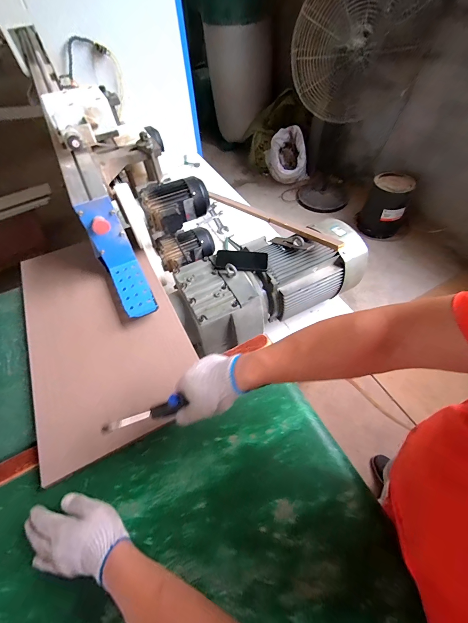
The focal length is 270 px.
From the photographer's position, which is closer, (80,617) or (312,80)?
(80,617)

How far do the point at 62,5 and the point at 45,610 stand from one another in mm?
2260

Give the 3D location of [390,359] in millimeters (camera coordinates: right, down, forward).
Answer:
(207, 63, 363)

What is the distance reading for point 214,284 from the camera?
809 millimetres

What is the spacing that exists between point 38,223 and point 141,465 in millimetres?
2362

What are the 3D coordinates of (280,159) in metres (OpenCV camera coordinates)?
(0.424, -1.397, 2.526)

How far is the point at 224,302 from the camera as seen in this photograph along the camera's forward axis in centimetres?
76.5

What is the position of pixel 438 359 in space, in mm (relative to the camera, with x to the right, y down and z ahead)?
(249, 58, 334)

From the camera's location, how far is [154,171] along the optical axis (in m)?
0.836

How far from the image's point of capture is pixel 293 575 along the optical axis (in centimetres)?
43.0

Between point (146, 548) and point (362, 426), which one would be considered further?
point (362, 426)

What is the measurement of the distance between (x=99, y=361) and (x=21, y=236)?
2.149 meters

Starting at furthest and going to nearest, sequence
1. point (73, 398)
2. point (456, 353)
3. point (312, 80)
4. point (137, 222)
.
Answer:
point (312, 80) → point (137, 222) → point (73, 398) → point (456, 353)

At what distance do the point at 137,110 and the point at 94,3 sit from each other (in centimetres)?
47.1

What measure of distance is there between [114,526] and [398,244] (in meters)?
2.354

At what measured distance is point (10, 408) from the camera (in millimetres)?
593

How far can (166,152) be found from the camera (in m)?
1.864

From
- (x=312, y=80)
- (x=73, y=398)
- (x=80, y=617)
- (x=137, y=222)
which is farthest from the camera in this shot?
(x=312, y=80)

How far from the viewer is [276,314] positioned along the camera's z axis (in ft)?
3.053

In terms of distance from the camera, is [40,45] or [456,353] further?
[40,45]

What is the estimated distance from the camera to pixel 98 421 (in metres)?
0.565

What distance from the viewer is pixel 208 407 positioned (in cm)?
41.6

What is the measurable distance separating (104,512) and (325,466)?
386mm
